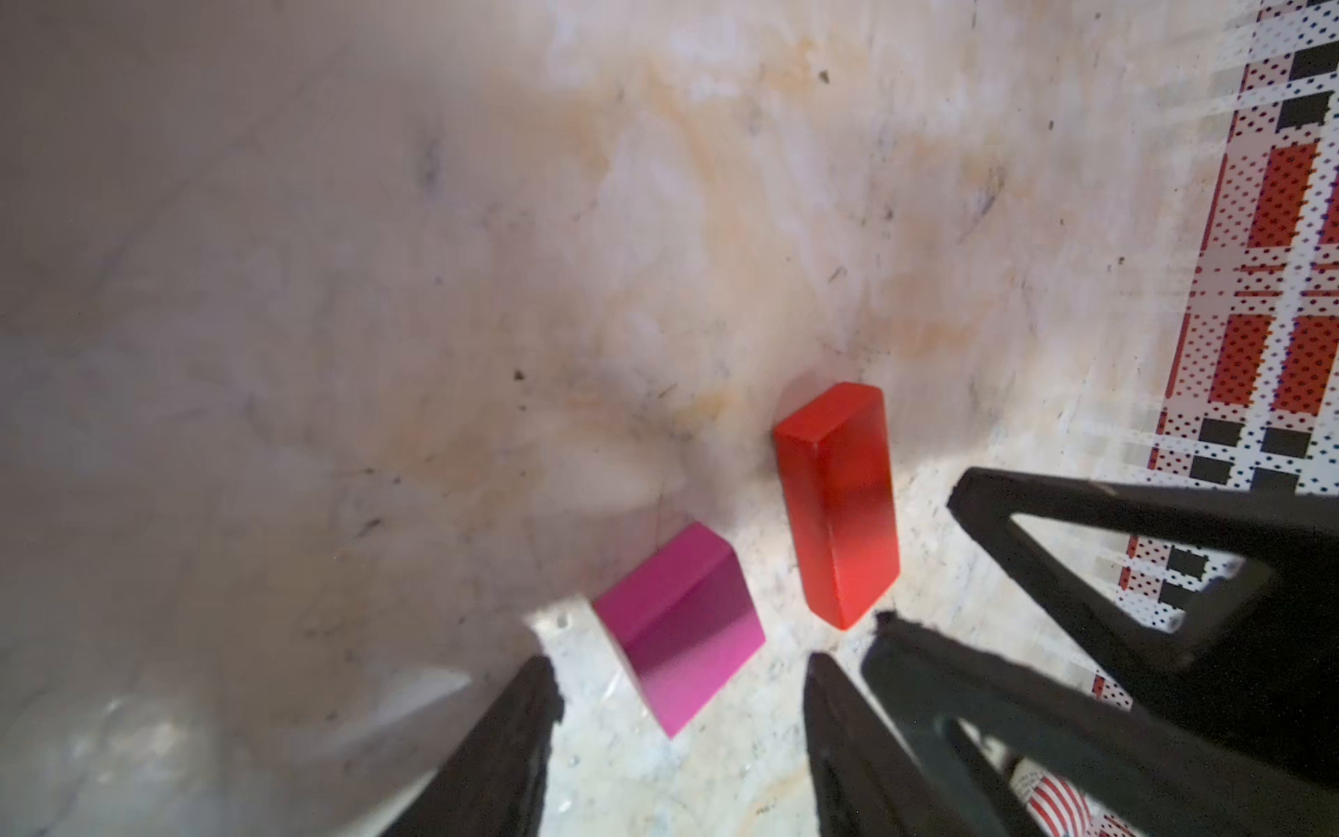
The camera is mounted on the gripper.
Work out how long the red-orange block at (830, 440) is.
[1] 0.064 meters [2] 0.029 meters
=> [1]
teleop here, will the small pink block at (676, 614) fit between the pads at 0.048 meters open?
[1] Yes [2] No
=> [1]
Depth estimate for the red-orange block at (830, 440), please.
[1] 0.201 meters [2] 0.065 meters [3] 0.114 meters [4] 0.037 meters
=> [3]
